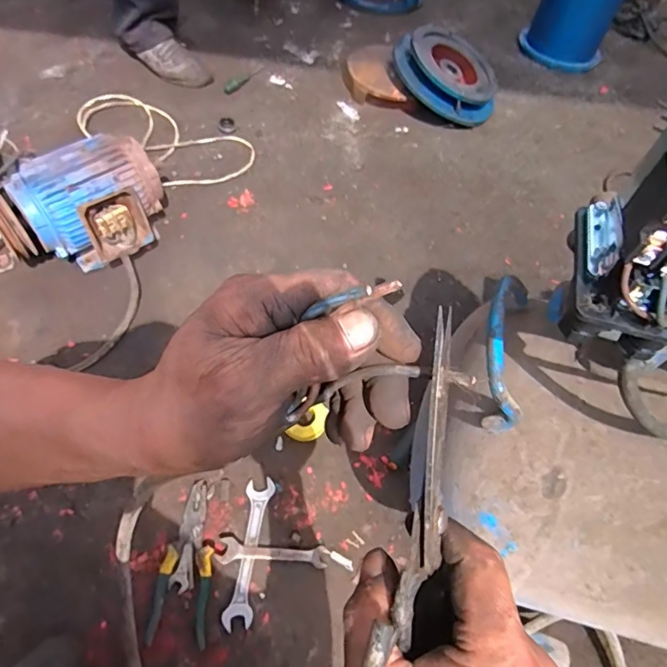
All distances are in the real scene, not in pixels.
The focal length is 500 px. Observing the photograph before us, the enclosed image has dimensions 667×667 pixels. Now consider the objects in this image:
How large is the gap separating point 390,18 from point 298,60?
506mm

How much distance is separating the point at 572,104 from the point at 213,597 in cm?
161.4

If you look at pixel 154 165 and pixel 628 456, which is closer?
pixel 628 456

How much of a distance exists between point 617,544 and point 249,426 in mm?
343

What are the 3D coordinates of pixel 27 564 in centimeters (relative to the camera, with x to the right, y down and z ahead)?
(-39.8, 30.1, 65.1)

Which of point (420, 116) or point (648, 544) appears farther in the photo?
point (420, 116)

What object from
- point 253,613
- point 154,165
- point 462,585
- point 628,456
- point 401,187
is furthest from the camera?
point 401,187

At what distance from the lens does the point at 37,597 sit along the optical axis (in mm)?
631

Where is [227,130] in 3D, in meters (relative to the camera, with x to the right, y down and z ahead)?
(-0.253, -0.482, 1.190)

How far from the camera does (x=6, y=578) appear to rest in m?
0.638

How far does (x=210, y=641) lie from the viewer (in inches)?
24.32

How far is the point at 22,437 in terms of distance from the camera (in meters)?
0.233

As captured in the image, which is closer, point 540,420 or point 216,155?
point 540,420

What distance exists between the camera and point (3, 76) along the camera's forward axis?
4.021 feet

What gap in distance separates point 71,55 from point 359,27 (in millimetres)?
893

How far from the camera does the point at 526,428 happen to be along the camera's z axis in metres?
0.390

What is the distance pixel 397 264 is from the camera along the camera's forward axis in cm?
105.2

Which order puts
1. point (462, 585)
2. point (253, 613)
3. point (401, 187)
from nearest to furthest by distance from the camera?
point (462, 585)
point (253, 613)
point (401, 187)

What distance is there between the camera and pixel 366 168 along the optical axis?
1.176 metres

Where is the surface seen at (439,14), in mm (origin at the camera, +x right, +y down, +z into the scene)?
(365, -1101, 1725)

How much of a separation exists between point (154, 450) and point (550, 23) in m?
1.874

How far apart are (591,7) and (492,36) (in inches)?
11.70

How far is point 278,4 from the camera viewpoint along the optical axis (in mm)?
1532
